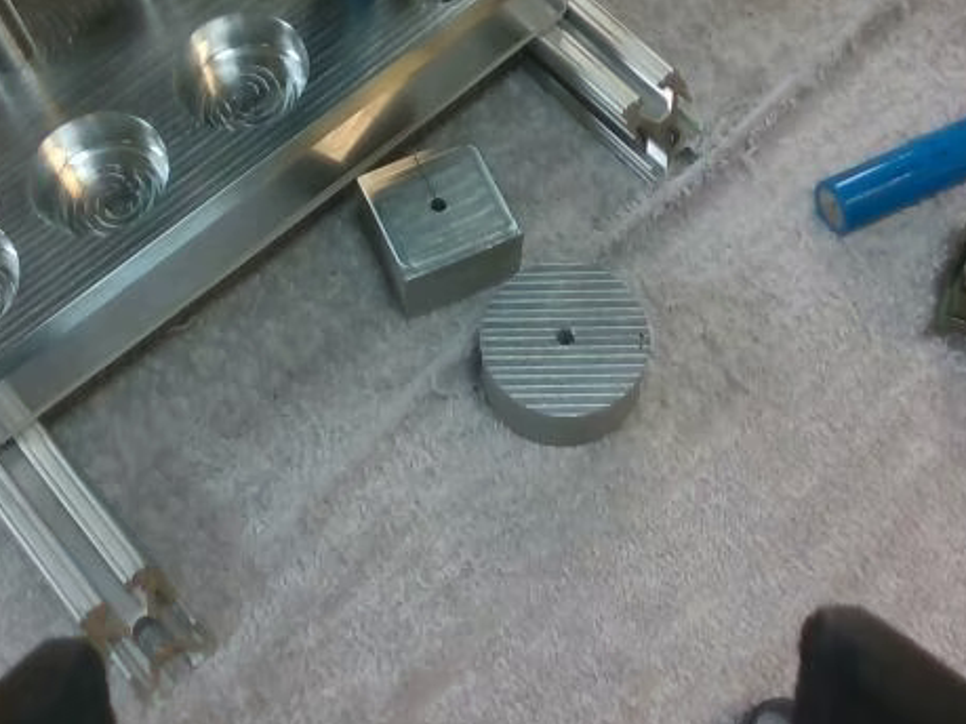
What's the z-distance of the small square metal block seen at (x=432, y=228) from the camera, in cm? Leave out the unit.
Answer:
39.0
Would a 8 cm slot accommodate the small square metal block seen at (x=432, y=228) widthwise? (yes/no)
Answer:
Yes.
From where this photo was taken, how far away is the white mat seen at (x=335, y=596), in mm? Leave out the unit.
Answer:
375
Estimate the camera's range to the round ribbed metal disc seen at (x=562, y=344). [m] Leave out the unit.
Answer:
0.374
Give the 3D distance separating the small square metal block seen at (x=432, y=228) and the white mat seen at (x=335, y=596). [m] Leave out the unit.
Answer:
0.114
